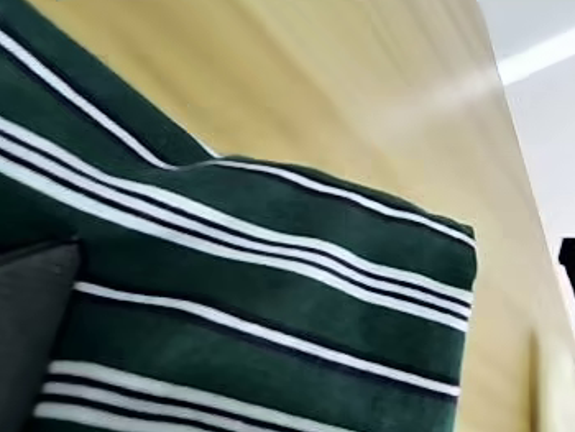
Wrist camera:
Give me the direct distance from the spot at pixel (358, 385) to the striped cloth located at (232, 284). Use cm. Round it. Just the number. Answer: 3
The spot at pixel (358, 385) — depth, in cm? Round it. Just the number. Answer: 10
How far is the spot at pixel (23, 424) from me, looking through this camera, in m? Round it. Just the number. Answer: 0.07
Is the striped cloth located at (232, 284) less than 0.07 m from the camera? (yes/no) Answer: No.
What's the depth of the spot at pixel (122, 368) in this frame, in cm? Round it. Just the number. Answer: 8
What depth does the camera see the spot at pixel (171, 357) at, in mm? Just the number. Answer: 85
